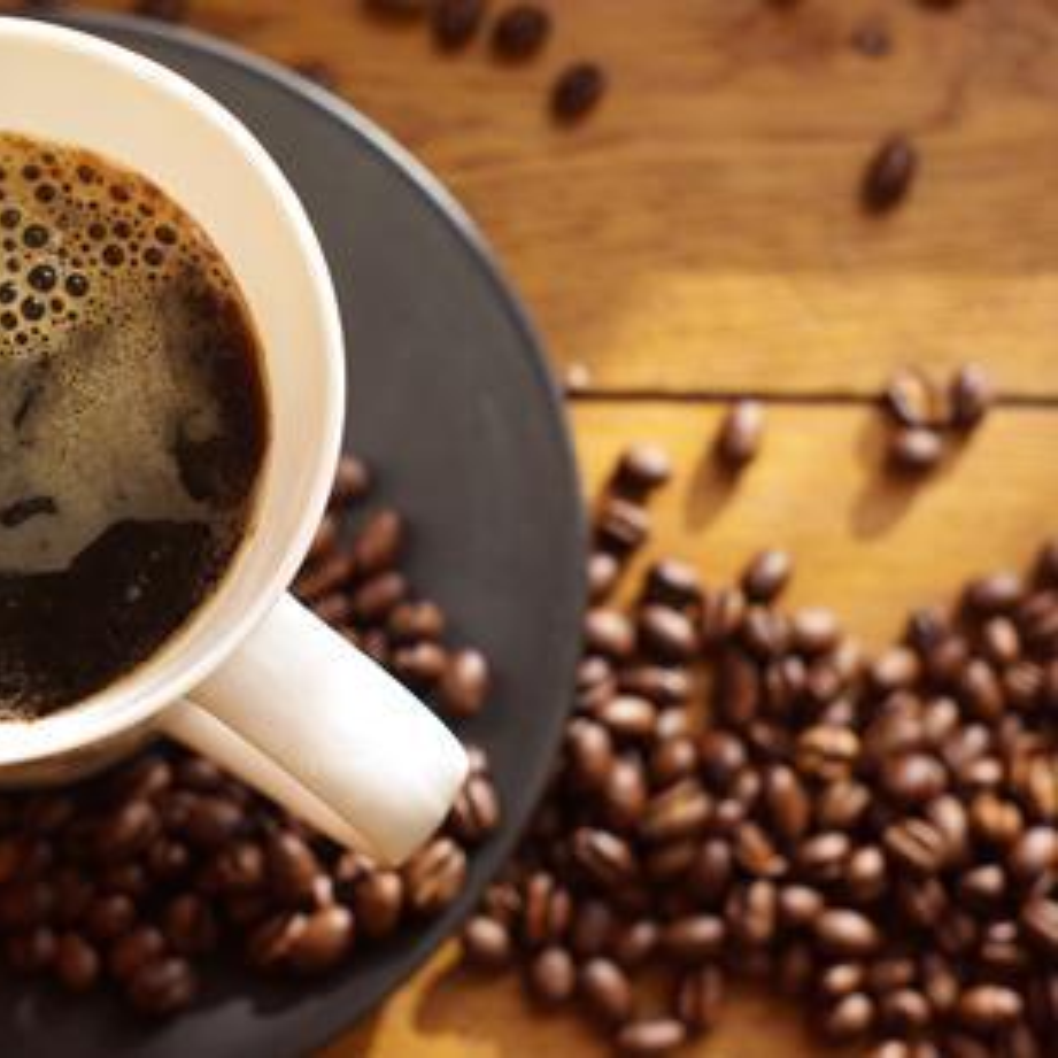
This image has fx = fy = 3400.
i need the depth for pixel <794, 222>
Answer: The depth is 526 mm.
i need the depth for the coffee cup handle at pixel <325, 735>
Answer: The depth is 395 mm.
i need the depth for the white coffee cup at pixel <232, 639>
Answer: The depth is 376 mm.
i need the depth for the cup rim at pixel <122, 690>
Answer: The depth is 387 mm.
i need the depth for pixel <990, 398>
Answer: The depth is 519 mm.
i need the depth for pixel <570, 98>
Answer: The depth is 522 mm.
